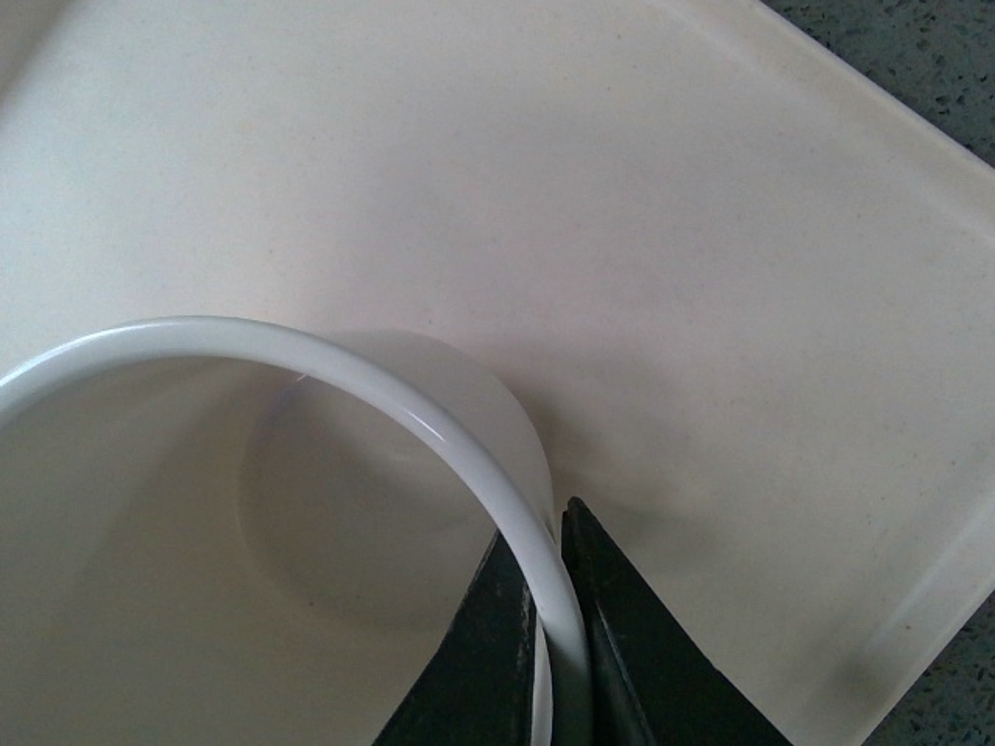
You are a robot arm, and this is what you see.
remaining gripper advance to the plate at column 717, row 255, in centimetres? 8.4 cm
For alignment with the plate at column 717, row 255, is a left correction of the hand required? nope
